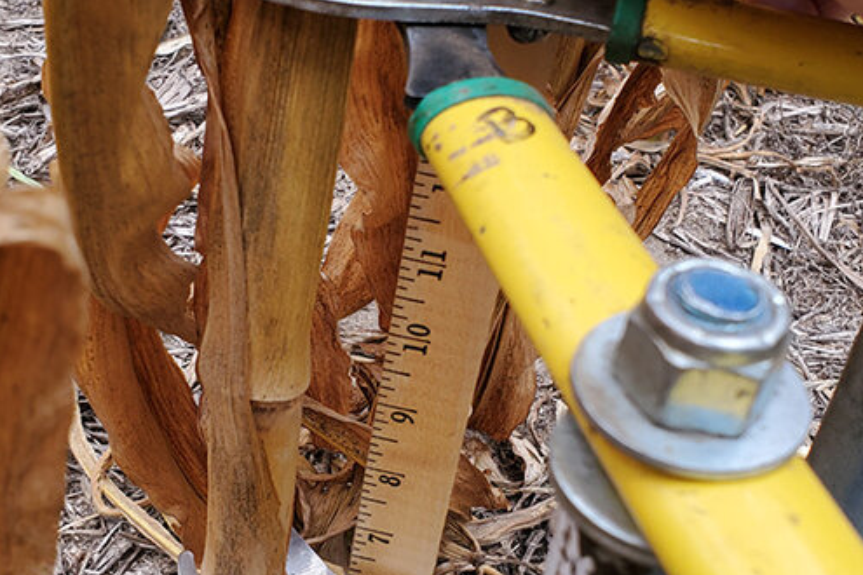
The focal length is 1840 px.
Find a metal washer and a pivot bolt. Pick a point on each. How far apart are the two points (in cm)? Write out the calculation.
Metal washer: at (687, 445), depth: about 30.1 cm
Pivot bolt: at (703, 347), depth: about 29.2 cm
Offset in the image plane: about 1.6 cm
Depth offset = 30.1 - 29.2 = 0.9 cm
Distance = sqrt(offset in the image plane^2 + depth offset^2) = sqrt(1.6^2 + 0.9^2) = 1.8 cm
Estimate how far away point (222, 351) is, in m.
0.536
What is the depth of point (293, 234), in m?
0.526
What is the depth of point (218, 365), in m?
0.539
